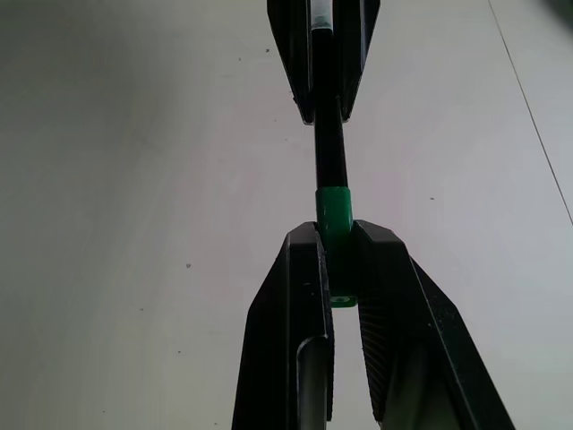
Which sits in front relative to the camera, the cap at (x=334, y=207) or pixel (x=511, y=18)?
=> cap at (x=334, y=207)
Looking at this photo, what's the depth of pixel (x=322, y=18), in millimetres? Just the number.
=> 113
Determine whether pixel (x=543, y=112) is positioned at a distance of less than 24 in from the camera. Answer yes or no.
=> yes
